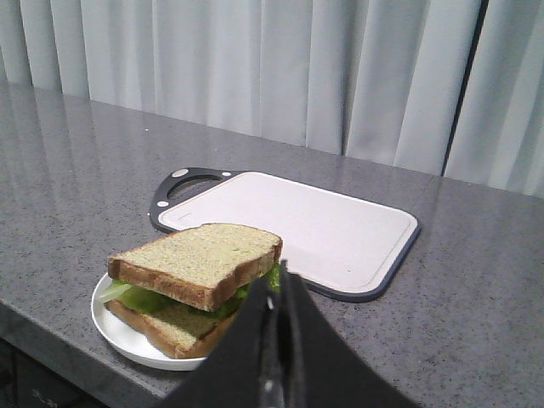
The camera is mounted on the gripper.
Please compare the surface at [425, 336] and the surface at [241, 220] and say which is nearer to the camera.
The surface at [425, 336].
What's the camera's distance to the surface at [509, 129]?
Maybe 27.9 inches.
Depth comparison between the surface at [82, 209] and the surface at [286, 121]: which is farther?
My answer is the surface at [286, 121].
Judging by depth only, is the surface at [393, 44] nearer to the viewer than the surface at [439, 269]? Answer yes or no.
No.
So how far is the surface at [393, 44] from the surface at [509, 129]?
I get 9.7 inches.
